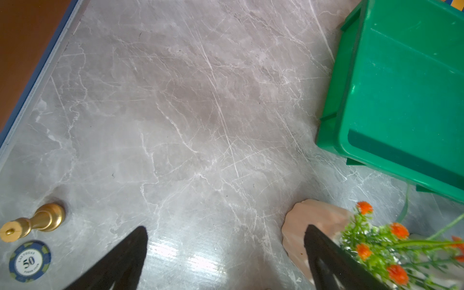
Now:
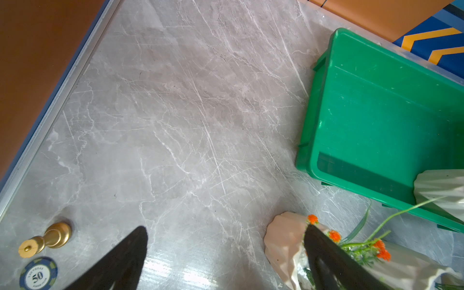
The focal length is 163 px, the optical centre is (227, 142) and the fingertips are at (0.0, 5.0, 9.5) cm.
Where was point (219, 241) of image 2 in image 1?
[230, 229]
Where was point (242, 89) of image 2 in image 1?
[259, 55]
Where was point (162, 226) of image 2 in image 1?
[166, 211]
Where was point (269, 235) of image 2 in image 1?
[288, 224]
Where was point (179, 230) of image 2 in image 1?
[186, 216]
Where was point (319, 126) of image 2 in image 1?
[352, 91]
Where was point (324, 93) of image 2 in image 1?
[358, 52]
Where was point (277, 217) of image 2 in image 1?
[297, 205]
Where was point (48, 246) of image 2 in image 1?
[38, 229]
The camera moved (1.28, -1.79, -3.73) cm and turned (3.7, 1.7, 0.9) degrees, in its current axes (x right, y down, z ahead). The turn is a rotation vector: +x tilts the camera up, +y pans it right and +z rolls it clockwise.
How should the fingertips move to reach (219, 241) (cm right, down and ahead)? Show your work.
Same point in image 1: (230, 229)
Lens distortion: small
With the camera's turn undone = (230, 229) rotated by (-3.7, -1.7, -0.9) degrees = (227, 243)
Disparity in x = 227 − 219 = 8 px, too small to triangulate
Depth ≈ 24.8 cm
Right of the camera ≈ -1.3 cm
Down from the camera ≈ 14.1 cm
Offset = (right, down, depth) − fingertips = (-1.3, 14.1, 24.8) − (0.0, 5.0, 9.5) = (-1.3, 9.1, 15.3) cm
Between the fingers? no
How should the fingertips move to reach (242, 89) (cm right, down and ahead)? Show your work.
Same point in image 1: (259, 55)
Lens distortion: small, but non-square pixels can throw off triangulation
Depth ≈ 29.6 cm
Right of the camera ≈ 2.6 cm
Down from the camera ≈ -9.1 cm
Offset = (right, down, depth) − fingertips = (2.6, -9.1, 29.6) − (0.0, 5.0, 9.5) = (2.6, -14.1, 20.1) cm
Between the fingers? no
